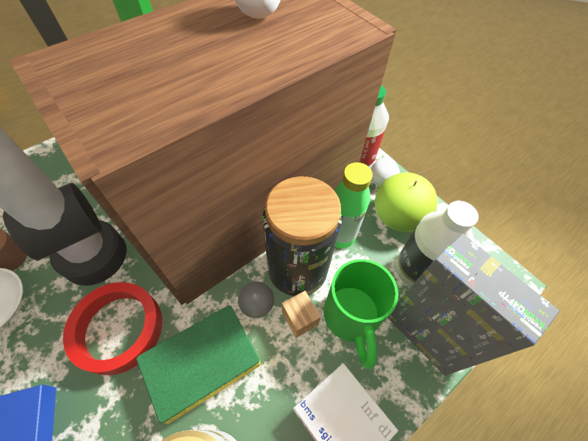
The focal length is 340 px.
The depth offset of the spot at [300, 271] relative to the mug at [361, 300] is -6.8 centimeters.
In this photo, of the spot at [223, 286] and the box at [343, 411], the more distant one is the spot at [223, 286].
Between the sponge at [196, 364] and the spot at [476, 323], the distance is 27.6 centimeters.
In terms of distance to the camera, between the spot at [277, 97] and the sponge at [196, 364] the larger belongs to the sponge at [196, 364].
